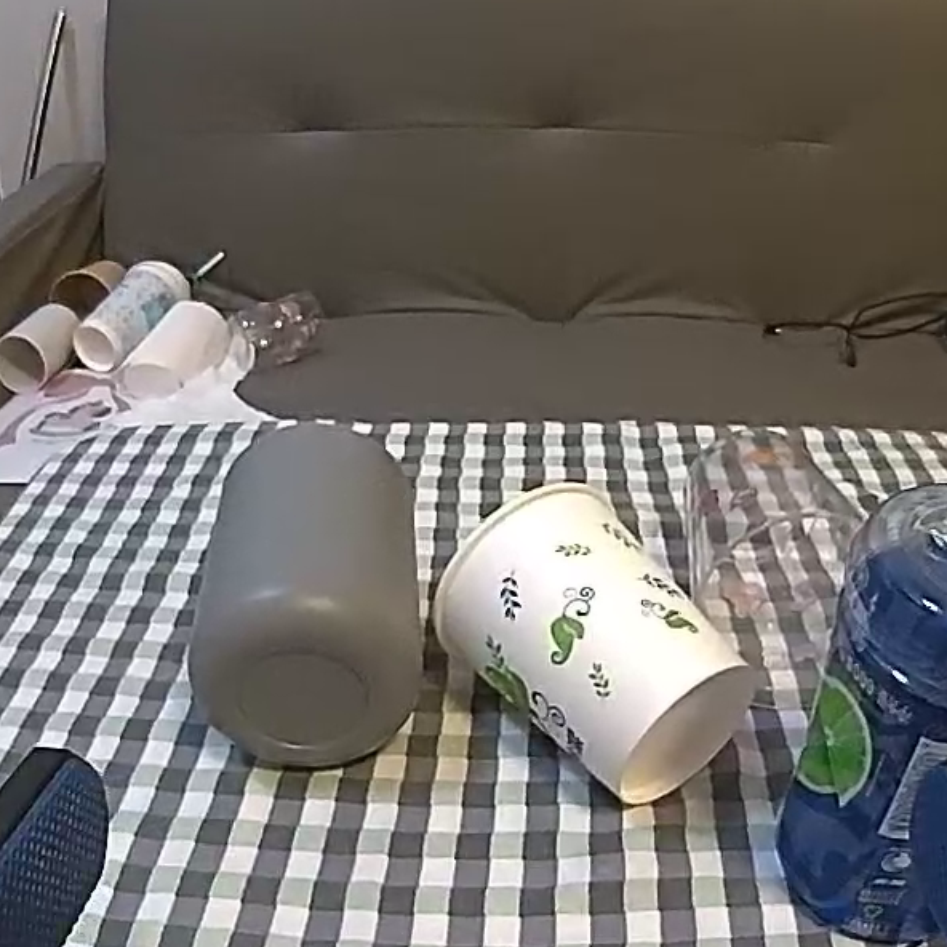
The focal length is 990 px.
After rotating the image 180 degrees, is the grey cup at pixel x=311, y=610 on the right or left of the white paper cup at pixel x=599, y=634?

right

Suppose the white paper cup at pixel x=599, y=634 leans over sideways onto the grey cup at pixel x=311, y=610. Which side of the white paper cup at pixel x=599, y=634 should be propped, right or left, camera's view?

left

